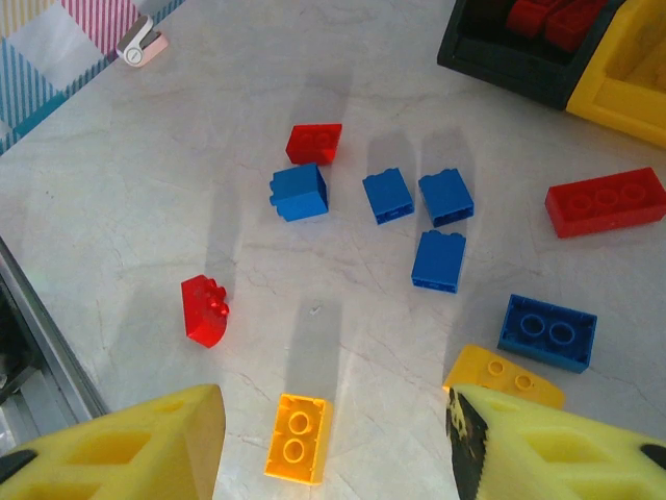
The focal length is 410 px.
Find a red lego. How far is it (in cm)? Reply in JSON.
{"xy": [628, 198], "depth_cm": 26.5}
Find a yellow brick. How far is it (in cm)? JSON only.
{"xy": [299, 443], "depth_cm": 25.1}
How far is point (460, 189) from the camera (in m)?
0.311
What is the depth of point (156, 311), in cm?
35.3
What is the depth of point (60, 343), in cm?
36.7
